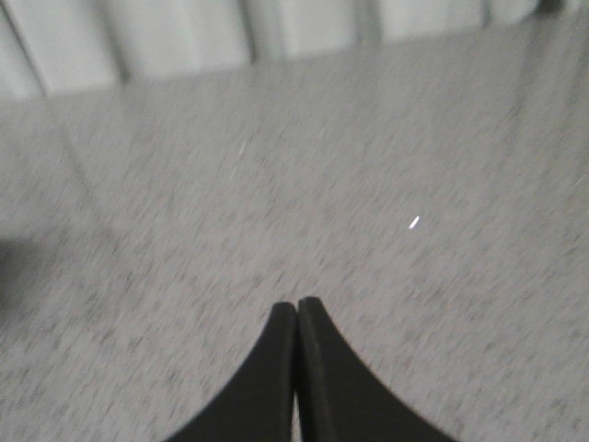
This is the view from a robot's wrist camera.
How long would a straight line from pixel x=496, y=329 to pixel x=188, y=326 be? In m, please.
0.167
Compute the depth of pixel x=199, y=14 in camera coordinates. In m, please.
0.533
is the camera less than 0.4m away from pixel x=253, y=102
no
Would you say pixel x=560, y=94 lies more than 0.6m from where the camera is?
no
